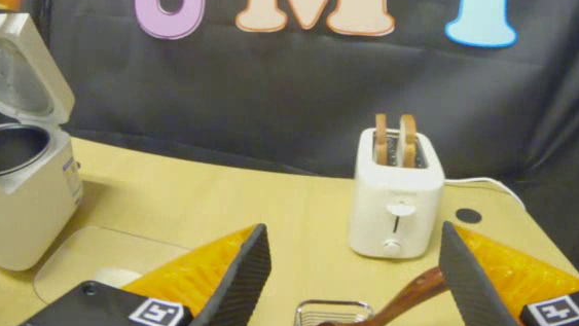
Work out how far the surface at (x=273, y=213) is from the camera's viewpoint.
about 65.1 centimeters

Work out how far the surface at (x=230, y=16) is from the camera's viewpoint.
about 75.4 centimeters

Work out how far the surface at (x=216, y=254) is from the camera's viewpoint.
about 12.4 centimeters

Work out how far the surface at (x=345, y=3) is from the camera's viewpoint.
about 68.2 centimeters

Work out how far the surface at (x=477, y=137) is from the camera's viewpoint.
about 72.6 centimeters

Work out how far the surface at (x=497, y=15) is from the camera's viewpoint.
about 59.7 centimeters

